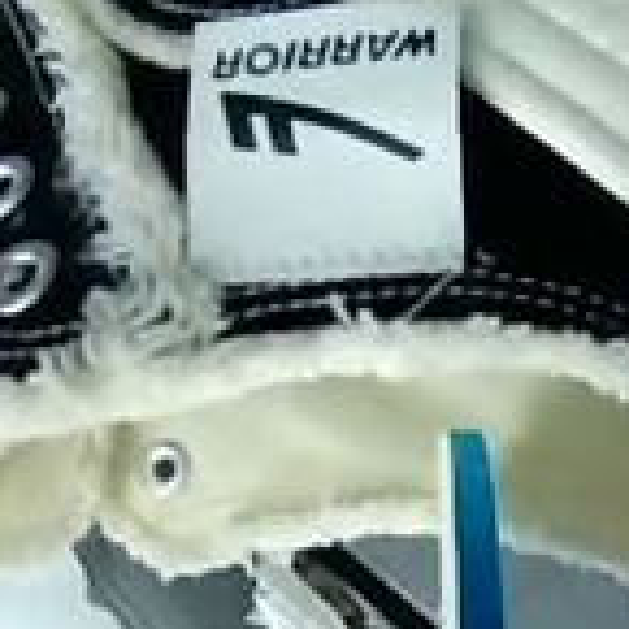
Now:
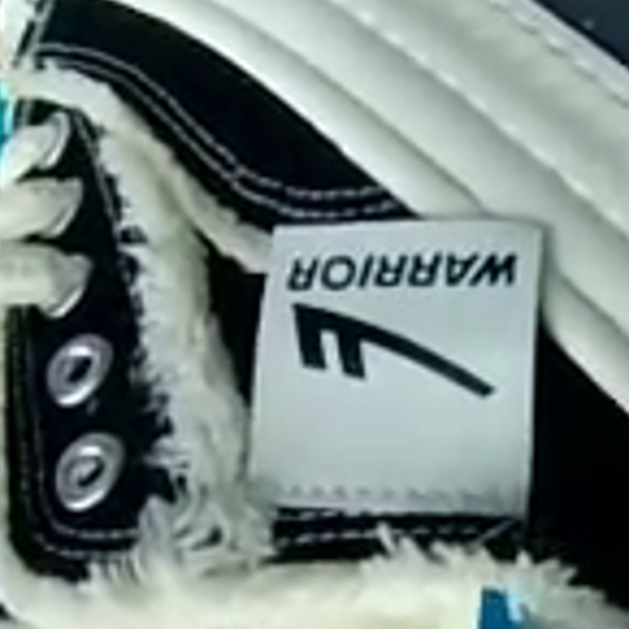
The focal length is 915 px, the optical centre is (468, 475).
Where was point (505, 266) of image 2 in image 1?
[425, 40]
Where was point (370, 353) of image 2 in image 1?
[300, 130]
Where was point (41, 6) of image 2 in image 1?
out of view
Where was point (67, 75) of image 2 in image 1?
out of view
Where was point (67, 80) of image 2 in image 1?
out of view
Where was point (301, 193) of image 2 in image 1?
out of view
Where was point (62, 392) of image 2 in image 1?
out of view
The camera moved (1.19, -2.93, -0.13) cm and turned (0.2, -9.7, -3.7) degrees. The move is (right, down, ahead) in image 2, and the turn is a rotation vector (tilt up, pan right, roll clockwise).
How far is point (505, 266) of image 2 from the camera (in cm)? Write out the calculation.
Match in image 1: (425, 40)
Lens distortion: too large to triangulate
Depth ≈ 10.4 cm
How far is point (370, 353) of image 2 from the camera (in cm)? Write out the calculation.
Match in image 1: (300, 130)
Lens distortion: too large to triangulate
Depth ≈ 10.7 cm
